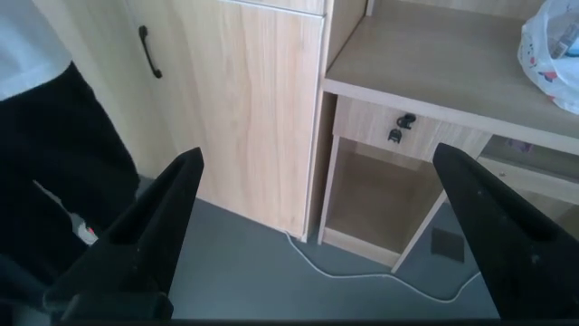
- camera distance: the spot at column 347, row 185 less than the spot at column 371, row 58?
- no
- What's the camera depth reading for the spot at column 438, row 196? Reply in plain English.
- The camera is 27.3 inches from the spot at column 438, row 196.
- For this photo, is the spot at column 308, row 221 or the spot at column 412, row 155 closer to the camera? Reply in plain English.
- The nearer one is the spot at column 412, row 155.
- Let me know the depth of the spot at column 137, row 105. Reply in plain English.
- About 32.9 inches.
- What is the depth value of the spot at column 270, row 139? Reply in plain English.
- I'd say 28.5 inches.
